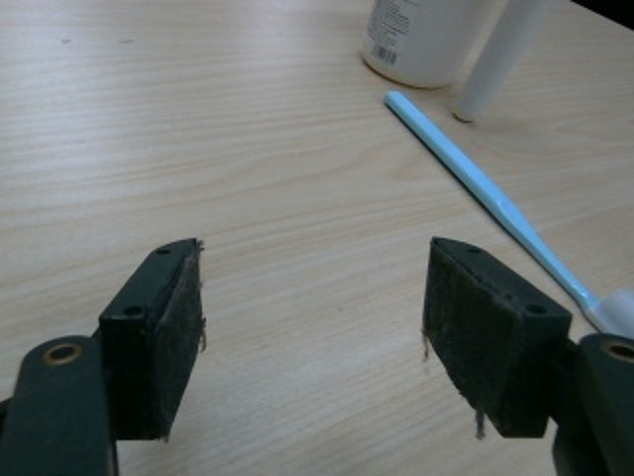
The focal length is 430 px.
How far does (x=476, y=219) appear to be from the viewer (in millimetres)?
212

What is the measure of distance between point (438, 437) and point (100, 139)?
17.5cm

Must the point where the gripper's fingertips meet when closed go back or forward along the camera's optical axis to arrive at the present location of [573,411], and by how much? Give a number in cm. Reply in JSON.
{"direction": "back", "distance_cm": 4.8}

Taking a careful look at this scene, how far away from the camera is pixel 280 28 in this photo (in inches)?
12.32

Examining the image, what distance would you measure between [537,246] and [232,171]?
0.466ft

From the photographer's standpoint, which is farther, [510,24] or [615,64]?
[615,64]

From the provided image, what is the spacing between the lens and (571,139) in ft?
0.985

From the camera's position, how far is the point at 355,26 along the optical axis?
35.1cm

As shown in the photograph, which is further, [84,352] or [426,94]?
[426,94]

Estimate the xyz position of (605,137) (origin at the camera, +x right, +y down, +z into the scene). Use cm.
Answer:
(20.1, -7.0, 31.7)

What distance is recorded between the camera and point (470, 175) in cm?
22.3

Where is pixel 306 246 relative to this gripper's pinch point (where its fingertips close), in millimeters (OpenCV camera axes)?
(-5, -4, 57)

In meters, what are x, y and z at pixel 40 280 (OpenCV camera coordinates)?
(-0.089, 0.014, 0.130)

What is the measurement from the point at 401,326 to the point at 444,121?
0.532 ft

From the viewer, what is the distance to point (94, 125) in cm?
18.6

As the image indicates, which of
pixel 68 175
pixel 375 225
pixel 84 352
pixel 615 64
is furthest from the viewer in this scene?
pixel 615 64

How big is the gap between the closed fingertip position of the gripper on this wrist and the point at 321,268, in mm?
52

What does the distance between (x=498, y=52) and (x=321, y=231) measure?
0.151 metres

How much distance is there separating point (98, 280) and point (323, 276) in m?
0.079

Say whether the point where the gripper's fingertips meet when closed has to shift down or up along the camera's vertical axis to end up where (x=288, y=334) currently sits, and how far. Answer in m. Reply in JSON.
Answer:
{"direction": "down", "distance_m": 0.024}

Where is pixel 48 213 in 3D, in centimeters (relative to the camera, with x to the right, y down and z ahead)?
(-9.8, -0.9, 14.8)

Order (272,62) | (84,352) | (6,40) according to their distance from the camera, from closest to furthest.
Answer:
(84,352) → (6,40) → (272,62)

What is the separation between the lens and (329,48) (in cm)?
31.0

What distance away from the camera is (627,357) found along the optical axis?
64 mm

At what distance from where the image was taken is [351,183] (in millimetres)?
206

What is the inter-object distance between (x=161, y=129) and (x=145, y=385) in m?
0.157

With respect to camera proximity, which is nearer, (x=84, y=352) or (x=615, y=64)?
(x=84, y=352)
